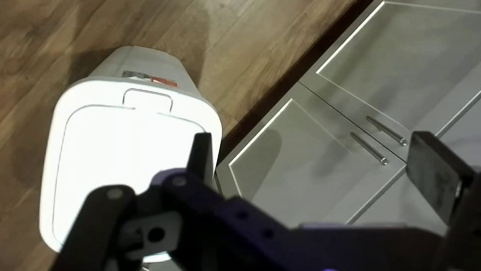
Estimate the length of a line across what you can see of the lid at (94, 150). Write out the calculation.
Real size ~ 31.7 cm
Opposite edges: (42, 182), (189, 94)
Size in the image = sqrt((189 - 42)**2 + (182 - 94)**2) = 171 px
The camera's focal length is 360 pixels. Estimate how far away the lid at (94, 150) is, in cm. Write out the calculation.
Depth = focal length * real size / size in the image = 360 * 31.7 / 171 = 66.7 cm
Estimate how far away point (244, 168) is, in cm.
111.6
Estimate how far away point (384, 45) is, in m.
0.976
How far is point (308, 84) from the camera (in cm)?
114.6
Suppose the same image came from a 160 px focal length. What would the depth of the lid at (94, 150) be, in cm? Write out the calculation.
Depth = focal length * real size / size in the image = 160 * 31.7 / 171 = 29.7 cm
